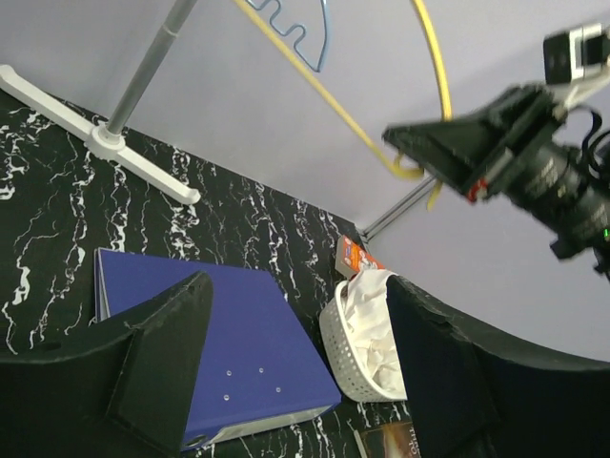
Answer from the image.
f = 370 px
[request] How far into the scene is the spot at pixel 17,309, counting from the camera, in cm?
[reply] ~42.1cm
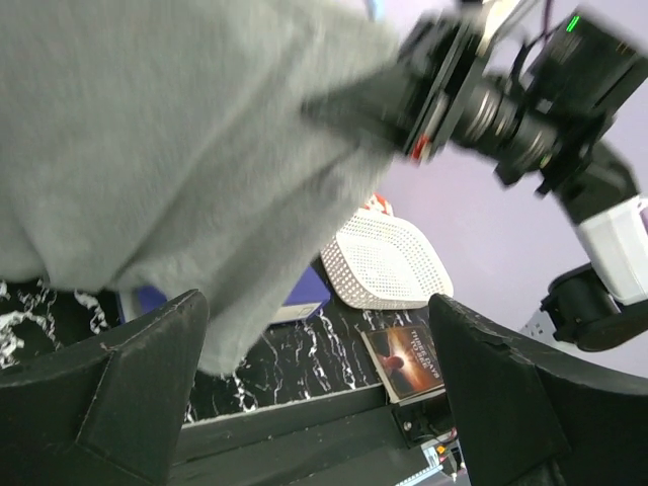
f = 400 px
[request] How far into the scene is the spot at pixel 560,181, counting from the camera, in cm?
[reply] ~32.3cm
